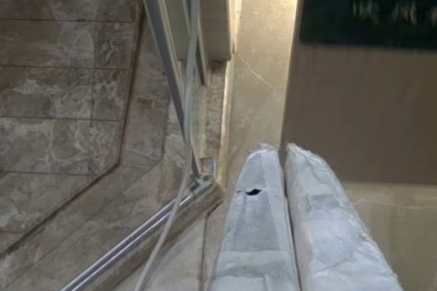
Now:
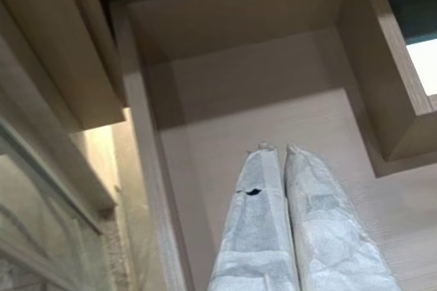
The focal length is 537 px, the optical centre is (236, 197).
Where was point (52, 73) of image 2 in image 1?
out of view
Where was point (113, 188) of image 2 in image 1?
[231, 40]
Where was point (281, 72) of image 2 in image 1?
out of view
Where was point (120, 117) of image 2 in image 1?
out of view
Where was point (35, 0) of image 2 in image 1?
out of view
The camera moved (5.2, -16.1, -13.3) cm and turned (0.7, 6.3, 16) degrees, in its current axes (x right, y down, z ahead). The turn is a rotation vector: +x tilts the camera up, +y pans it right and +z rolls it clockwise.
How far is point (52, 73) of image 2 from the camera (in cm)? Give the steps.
Match in image 1: out of view, so can't triangulate
Estimated depth ≈ 56.7 cm
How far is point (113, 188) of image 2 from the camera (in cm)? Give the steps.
Match in image 1: (231, 40)
Lens distortion: small
Corrected for the turn = (231, 40) rotated by (-0.7, -6.3, -16) degrees = (130, 61)
Shift in y = 61 - 188 = -127 px
Pixels from centre = 61 - 197 = -136 px
Depth = (focal length * move down - pixels from centre * move ahead) / shift = (537 * (-16.1) - (-136) * (-13.3)) / (-127) = (-8645.7 - 1808.8) / (-127) = -10454.5 / (-127) = 82.3 cm
